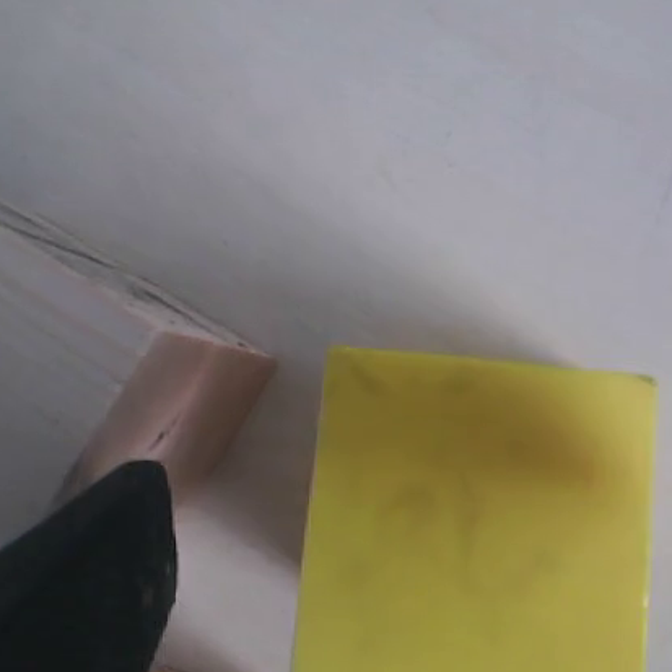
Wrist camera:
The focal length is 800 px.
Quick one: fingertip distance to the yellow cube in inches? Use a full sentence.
Right now, the yellow cube is 0.9 inches from the gripper tips.
